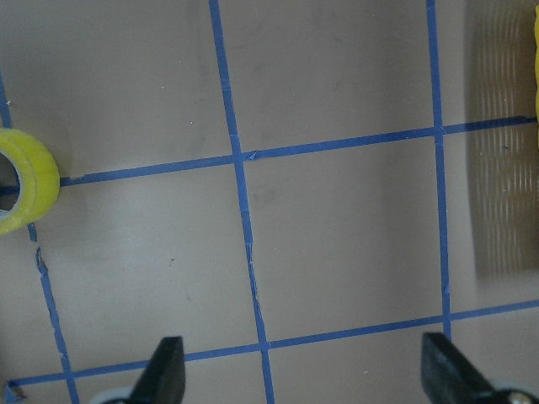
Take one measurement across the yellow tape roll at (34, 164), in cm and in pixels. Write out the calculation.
Real span ≈ 9.2 cm
Edge pixels: (29, 135), (29, 222)
Apparent span = 222 - 135 = 87 px
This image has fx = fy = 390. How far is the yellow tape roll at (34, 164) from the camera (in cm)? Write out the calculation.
Distance = focal length × real span / apparent span = 390 × 9.2 / 87 = 41.2 cm
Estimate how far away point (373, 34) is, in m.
0.434
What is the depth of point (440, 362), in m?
0.129
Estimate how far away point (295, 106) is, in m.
0.444
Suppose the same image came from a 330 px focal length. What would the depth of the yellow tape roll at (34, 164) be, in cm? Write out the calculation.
Distance = focal length × real span / apparent span = 330 × 9.2 / 87 = 34.9 cm
